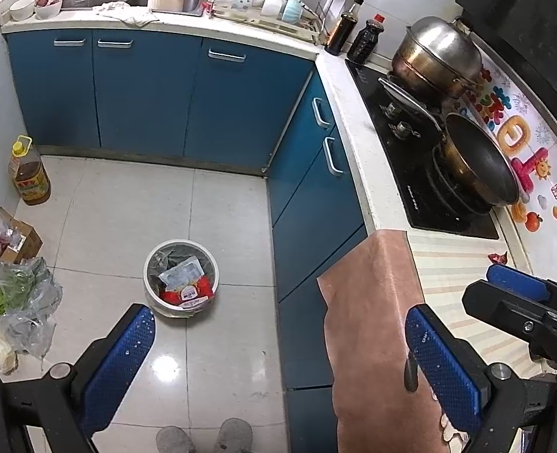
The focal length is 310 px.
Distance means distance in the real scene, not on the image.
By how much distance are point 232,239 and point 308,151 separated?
0.555 metres

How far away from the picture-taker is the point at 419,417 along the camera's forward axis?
1.359ft

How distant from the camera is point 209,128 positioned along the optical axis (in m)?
1.230

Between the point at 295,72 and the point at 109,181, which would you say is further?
the point at 109,181

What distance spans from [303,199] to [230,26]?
0.661 m

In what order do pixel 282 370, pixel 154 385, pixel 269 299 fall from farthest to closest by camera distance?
pixel 269 299 → pixel 282 370 → pixel 154 385

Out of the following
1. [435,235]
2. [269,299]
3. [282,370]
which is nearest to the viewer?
[435,235]

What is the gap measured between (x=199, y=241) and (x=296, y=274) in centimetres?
49.4

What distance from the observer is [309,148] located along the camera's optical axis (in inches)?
39.87

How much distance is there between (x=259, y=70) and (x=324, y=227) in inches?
24.30

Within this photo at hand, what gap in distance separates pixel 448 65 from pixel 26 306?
1646 millimetres

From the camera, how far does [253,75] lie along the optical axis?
1.020 m

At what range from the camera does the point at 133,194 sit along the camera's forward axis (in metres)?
1.302

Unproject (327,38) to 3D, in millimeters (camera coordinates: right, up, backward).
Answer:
(183, 693, -960)

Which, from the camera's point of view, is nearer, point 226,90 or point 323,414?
point 323,414

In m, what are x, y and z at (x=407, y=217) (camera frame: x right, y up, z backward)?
(0.289, 0.018, -0.643)

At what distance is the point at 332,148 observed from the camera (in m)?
0.826

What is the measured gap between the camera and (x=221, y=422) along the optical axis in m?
0.949

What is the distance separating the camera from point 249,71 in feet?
3.289

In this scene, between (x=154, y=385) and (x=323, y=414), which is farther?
(x=154, y=385)

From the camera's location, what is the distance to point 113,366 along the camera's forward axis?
3.02 inches

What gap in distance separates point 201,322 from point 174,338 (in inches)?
5.03

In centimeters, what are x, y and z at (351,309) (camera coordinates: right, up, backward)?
(15.9, -18.0, -63.2)
